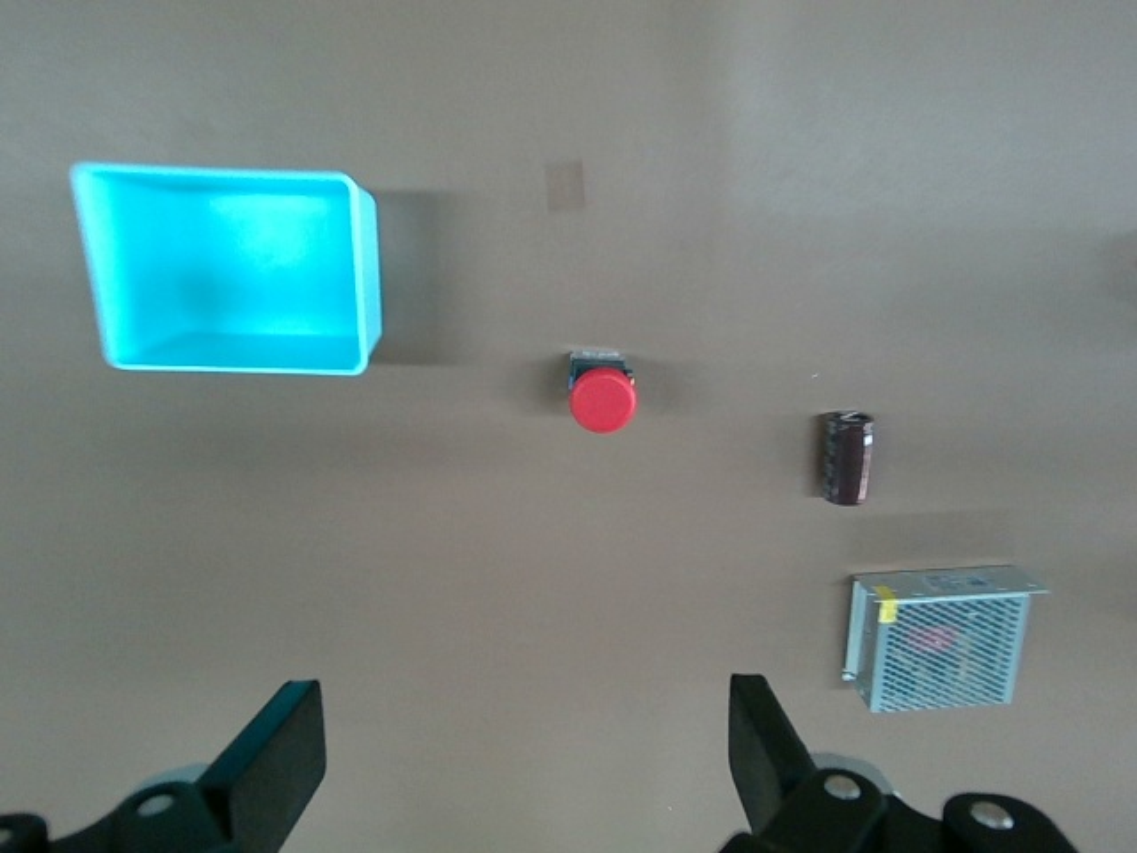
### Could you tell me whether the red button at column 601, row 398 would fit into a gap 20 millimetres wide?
No.

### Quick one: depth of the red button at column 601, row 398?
Close to 413 millimetres.

